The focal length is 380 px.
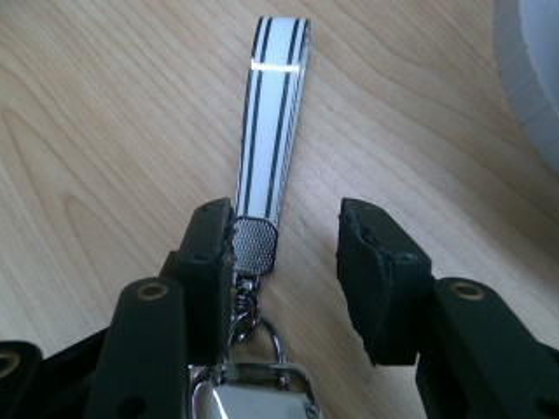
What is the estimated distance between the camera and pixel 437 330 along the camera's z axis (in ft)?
0.223

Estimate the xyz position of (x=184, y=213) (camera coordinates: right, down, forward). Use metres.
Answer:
(-0.034, 0.002, 0.132)

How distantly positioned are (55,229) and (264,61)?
0.312ft

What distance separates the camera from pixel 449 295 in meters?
0.069

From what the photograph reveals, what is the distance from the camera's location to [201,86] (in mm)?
143

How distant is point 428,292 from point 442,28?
112 millimetres

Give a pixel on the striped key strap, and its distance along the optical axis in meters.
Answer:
(271,123), 0.119 meters

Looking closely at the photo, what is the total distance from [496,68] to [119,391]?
0.499 ft

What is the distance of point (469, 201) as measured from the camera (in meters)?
0.128

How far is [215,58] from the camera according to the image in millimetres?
146

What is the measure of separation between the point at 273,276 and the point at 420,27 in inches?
4.20

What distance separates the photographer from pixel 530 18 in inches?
4.97

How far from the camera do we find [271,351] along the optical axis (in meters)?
0.120

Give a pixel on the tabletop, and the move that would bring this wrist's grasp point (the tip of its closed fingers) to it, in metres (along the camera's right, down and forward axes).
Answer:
(44,131), offset (-0.094, -0.037, 0.030)

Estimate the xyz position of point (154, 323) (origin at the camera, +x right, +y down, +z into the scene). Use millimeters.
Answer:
(-20, 18, 60)

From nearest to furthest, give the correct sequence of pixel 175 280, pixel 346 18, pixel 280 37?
pixel 175 280 < pixel 280 37 < pixel 346 18

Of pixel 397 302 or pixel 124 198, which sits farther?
pixel 124 198

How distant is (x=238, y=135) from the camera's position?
13.8cm

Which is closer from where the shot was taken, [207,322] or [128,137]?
[207,322]
